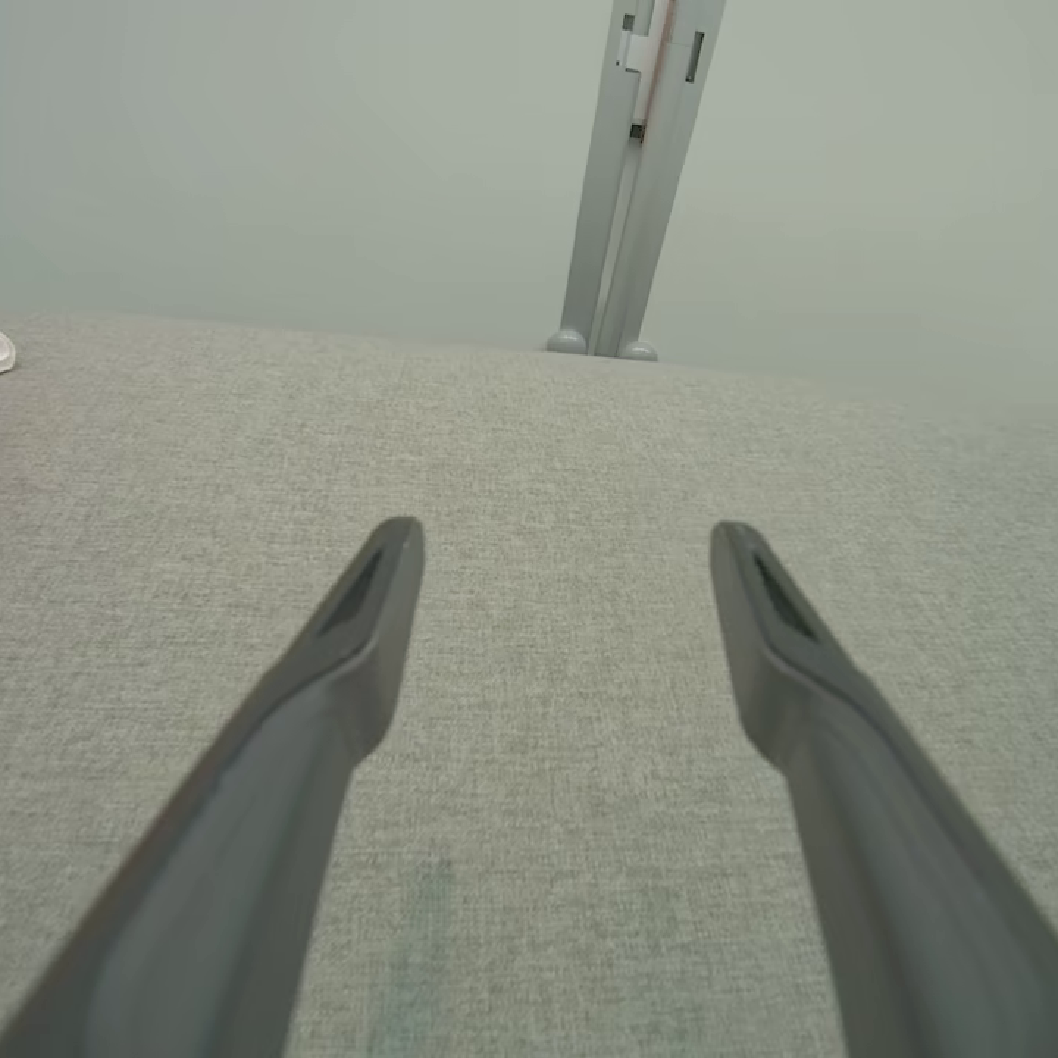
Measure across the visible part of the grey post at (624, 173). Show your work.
True span ≈ 8.0 cm
Endpoints: (587, 166), (678, 183)
Span in pixels = √((678 - 587)² + (183 - 166)²) = 93 px
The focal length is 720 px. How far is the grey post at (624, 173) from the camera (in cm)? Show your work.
Distance from the camera = focal length × true span / span in pixels = 720 × 8.0 / 93 = 61.9 cm
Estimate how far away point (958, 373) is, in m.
0.773
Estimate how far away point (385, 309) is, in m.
0.675
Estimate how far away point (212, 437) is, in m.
0.267
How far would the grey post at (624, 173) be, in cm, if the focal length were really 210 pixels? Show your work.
Distance from the camera = focal length × true span / span in pixels = 210 × 8.0 / 93 = 18.1 cm
